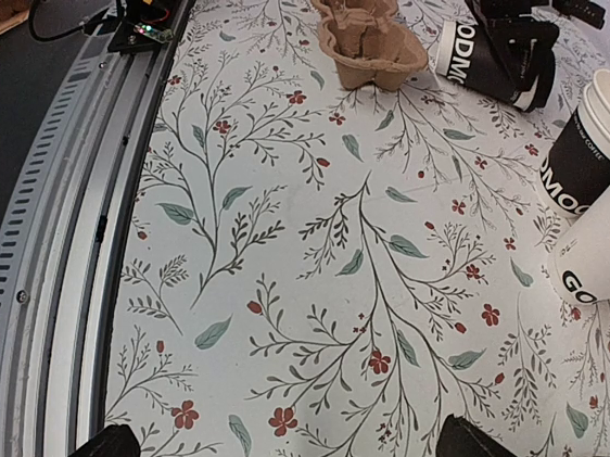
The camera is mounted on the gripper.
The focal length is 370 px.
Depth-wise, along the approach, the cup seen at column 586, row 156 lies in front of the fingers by 16.4 centimeters.
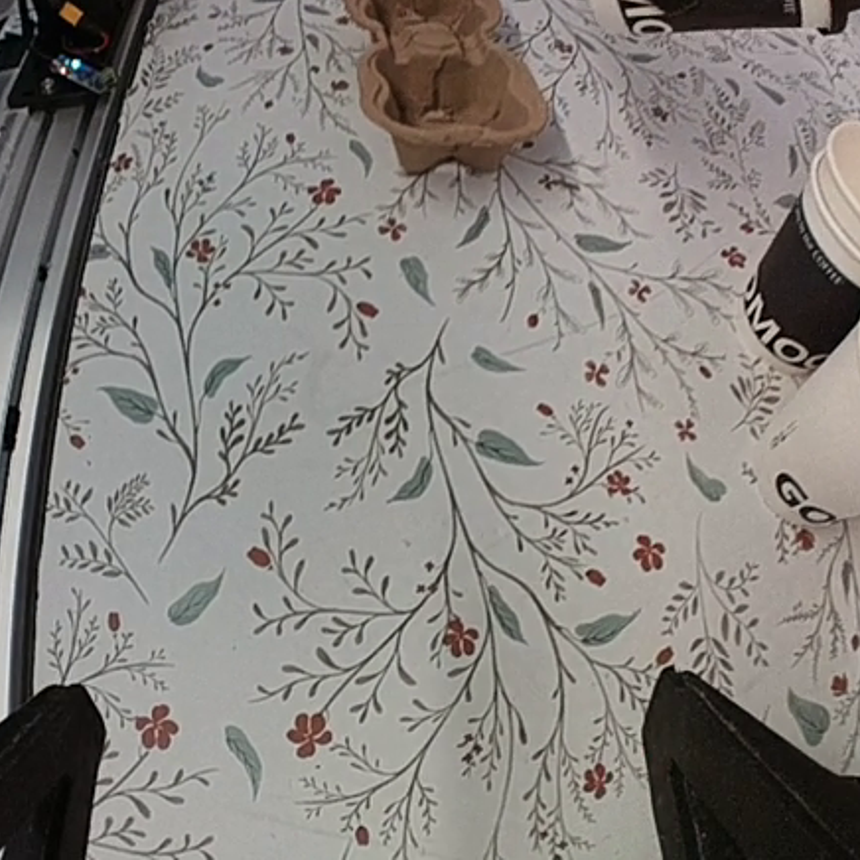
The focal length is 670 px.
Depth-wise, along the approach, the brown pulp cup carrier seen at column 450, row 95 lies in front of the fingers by 37.0 centimeters.
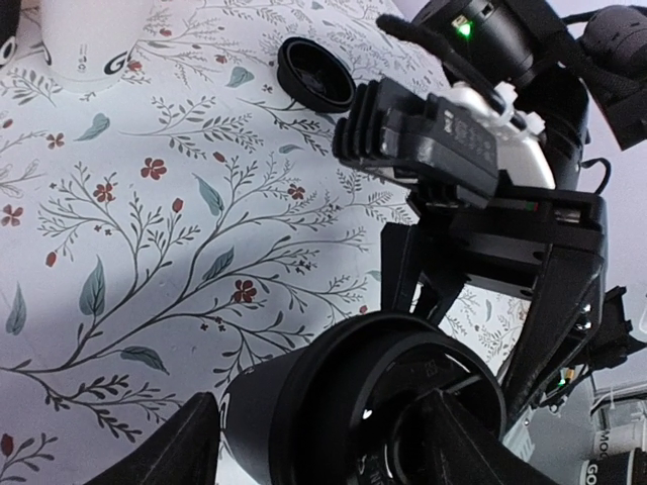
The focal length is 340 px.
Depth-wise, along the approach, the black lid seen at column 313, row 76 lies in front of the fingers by 28.8 centimeters.
